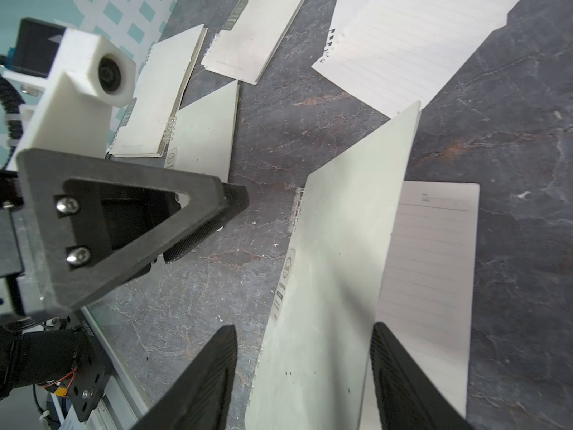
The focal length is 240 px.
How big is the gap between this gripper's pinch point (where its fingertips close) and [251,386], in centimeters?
17.1

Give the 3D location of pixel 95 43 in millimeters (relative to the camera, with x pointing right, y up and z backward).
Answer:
(-112, 94, -147)

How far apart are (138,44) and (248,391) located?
75.5 cm

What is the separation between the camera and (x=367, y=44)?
0.269 m

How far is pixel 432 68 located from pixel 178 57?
0.498 meters

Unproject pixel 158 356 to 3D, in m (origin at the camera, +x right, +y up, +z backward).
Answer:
(-0.154, -0.160, -0.308)

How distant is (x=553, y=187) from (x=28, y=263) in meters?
0.301

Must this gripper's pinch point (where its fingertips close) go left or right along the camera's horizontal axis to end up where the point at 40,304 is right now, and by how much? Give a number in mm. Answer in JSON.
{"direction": "left", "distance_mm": 111}

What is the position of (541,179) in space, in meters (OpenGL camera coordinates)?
(0.180, 0.023, -0.157)

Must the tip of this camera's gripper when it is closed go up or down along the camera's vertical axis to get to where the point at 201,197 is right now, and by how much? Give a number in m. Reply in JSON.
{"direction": "up", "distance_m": 0.057}

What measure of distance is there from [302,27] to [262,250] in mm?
304

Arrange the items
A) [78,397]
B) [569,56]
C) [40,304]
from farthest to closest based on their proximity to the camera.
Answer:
[78,397] → [569,56] → [40,304]

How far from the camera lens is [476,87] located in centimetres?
19.6

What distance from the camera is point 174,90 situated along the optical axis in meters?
0.474

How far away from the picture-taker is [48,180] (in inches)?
4.35

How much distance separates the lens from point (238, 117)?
0.362m

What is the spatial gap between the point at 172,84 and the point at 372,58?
400 millimetres

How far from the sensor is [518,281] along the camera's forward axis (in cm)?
15.0

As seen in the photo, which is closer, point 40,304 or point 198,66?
point 40,304

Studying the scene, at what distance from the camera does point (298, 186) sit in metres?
0.267

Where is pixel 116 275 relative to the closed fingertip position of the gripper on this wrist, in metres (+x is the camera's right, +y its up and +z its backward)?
(-0.083, 0.023, -0.018)

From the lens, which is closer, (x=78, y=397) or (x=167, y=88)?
(x=78, y=397)

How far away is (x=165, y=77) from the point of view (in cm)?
50.9

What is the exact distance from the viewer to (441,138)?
0.200 metres

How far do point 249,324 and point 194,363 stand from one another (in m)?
0.186

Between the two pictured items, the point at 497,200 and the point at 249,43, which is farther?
the point at 249,43

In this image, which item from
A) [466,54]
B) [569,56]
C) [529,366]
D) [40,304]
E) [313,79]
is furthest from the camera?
[313,79]
